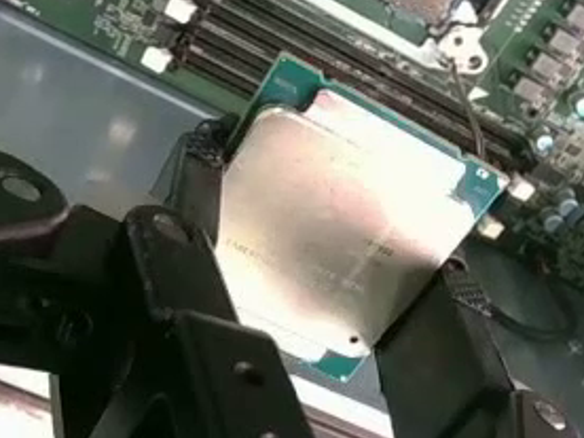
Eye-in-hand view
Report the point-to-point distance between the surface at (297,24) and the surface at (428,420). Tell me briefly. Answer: Straight line: 206 millimetres.
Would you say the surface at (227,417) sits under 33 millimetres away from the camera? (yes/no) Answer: No.
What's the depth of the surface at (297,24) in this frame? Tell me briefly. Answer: It's roughly 312 millimetres from the lens.
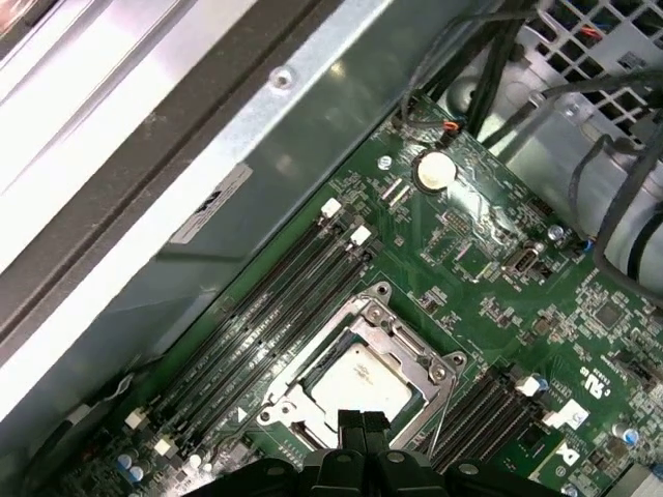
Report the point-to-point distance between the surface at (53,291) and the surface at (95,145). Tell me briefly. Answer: Straight line: 209 millimetres.
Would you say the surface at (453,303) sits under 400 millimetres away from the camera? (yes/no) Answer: Yes.
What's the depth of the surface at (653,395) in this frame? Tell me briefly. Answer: It's roughly 221 millimetres from the lens.
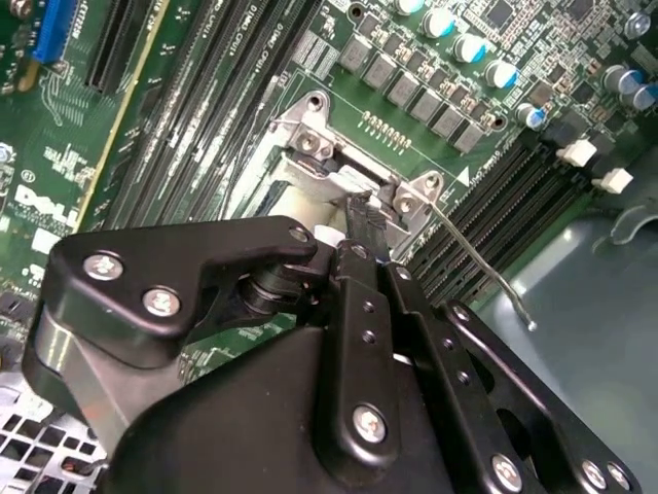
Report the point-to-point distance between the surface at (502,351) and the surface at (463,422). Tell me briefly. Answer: Straight line: 45 millimetres.
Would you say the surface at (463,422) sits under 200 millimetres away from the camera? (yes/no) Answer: Yes.
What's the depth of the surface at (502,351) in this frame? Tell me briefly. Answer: It's roughly 112 millimetres from the lens.
